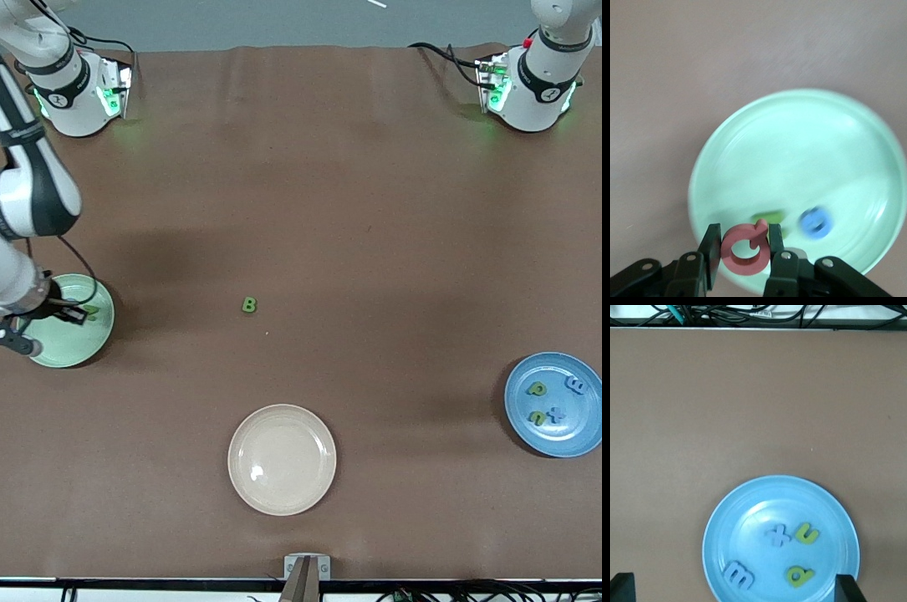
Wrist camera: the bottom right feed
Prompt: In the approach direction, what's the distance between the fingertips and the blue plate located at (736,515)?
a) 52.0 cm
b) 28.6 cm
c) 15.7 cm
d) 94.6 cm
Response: b

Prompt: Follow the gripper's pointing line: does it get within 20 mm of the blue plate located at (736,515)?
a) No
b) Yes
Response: a

